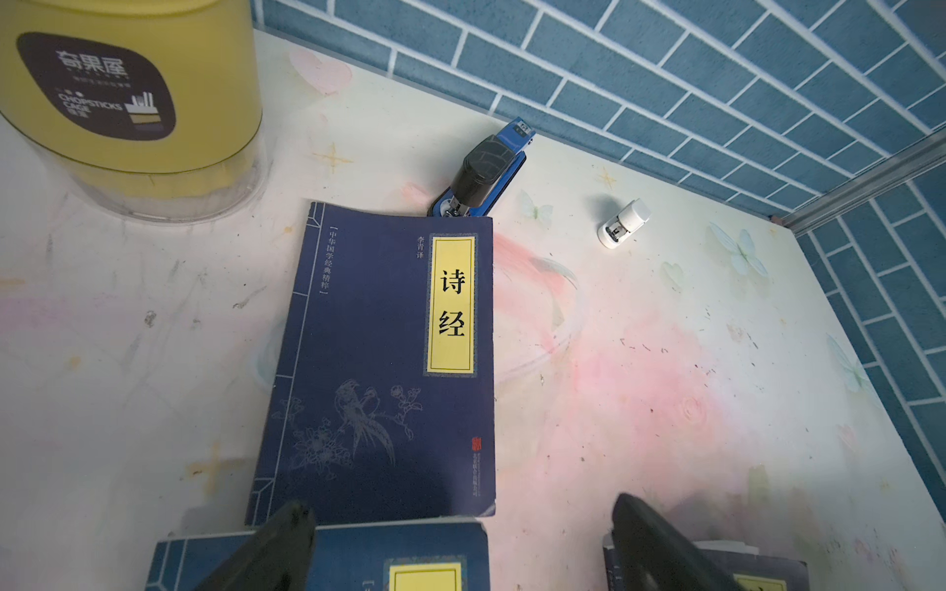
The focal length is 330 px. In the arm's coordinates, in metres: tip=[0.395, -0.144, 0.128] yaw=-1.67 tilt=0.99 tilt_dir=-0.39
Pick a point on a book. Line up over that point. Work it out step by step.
Book: pixel (376, 446)
Going straight down, the gripper lands at: (385, 498)
Error right in the image ≈ -0.007 m
Error up in the image ≈ 0.024 m
Image right, in the arm's axes = (cos(yaw), sin(yaw)) = (cos(-1.67), sin(-1.67)) = (-0.099, -0.995)
Image up, in the arm's axes = (-sin(yaw), cos(yaw)) = (0.995, -0.099)
Move = error right · image right + error up · image up = -0.007 · (-0.099, -0.995) + 0.024 · (0.995, -0.099) = (0.025, 0.005) m
Target = tip + move = (0.395, -0.144) + (0.025, 0.005) = (0.420, -0.139) m
Length of the move = √(0.025² + 0.005²) = 0.025 m
Lined up to begin with (within 0.02 m)? 0.025 ≥ 0.02, so no
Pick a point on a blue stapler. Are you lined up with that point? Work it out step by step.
Blue stapler: pixel (494, 161)
Going straight down, the gripper lands at: (385, 498)
Error right in the image ≈ 0.048 m
Error up in the image ≈ 0.209 m
Image right, in the arm's axes = (cos(yaw), sin(yaw)) = (cos(-1.67), sin(-1.67)) = (-0.099, -0.995)
Image up, in the arm's axes = (-sin(yaw), cos(yaw)) = (0.995, -0.099)
Move = error right · image right + error up · image up = 0.048 · (-0.099, -0.995) + 0.209 · (0.995, -0.099) = (0.203, -0.068) m
Target = tip + move = (0.395, -0.144) + (0.203, -0.068) = (0.598, -0.212) m
Length of the move = √(0.203² + (-0.068)²) = 0.214 m
Lined up (within 0.02 m)? 0.214 ≥ 0.02, so no
